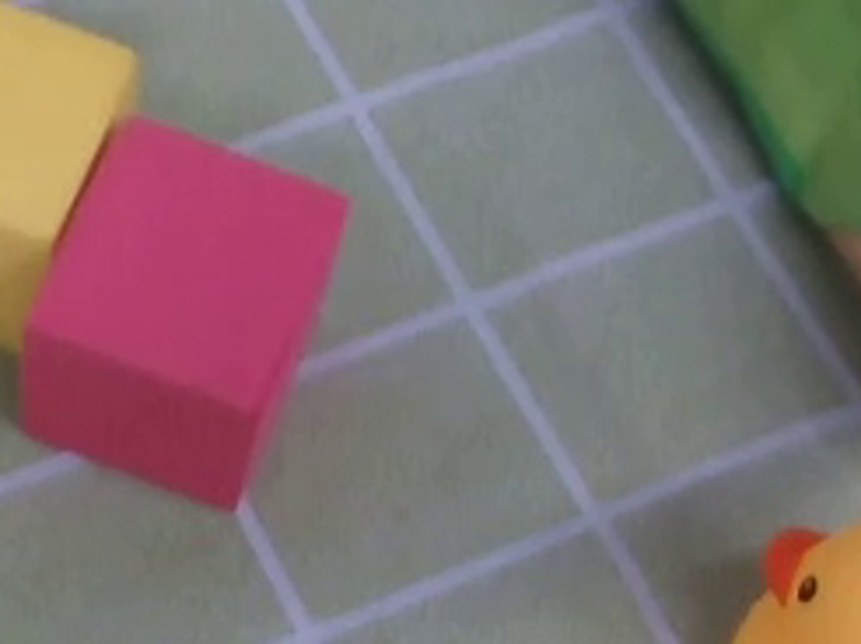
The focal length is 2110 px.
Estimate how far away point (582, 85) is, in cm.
36.2
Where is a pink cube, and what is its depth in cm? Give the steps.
Pixel: (187, 278)
Edge pixels: (113, 466), (238, 154)
Size in the image = √((238 - 113)² + (466 - 154)²) = 336 px
Real size ≈ 5.1 cm
Depth = focal length × real size / size in the image = 2110 × 5.1 / 336 = 32.0 cm
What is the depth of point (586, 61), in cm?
36.4
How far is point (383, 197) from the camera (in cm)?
35.1
